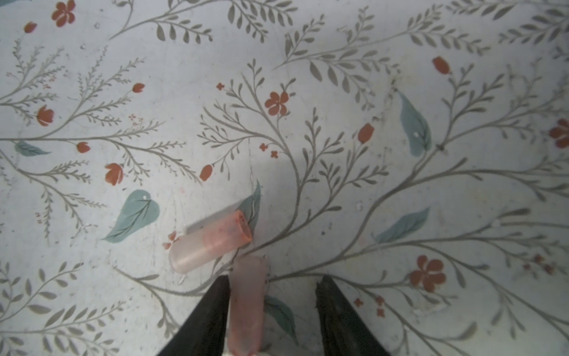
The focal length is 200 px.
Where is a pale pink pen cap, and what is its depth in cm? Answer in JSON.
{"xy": [198, 247], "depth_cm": 9.6}
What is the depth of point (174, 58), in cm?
11.2
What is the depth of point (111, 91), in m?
0.114
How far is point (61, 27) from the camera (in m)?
0.120
